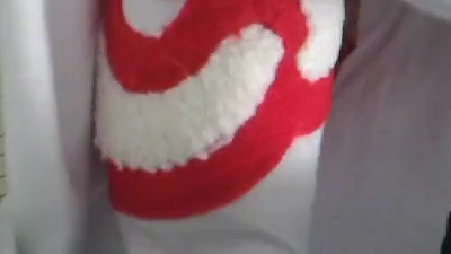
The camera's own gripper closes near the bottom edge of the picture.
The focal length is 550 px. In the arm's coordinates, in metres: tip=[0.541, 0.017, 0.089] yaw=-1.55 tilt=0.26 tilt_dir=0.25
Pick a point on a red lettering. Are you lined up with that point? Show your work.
Red lettering: at (205, 186)
Going straight down, the gripper lands at: (209, 252)
Offset right in the picture: about -0.002 m
Offset up in the picture: about 0.016 m
Picture right, in the arm's axes = (cos(yaw), sin(yaw)) = (cos(-1.55), sin(-1.55)) = (0.021, -1.000)
Picture up, in the arm's axes = (-sin(yaw), cos(yaw)) = (1.000, 0.021)
Move = offset right * picture right + offset up * picture up = -0.002 * (0.021, -1.000) + 0.016 * (1.000, 0.021) = (0.016, 0.002) m
Target = tip + move = (0.541, 0.017) + (0.016, 0.002) = (0.557, 0.019) m
Length of the move = sqrt(0.016^2 + 0.002^2) = 0.016 m
Lined up (within 0.02 m)? 0.016 < 0.02, so yes
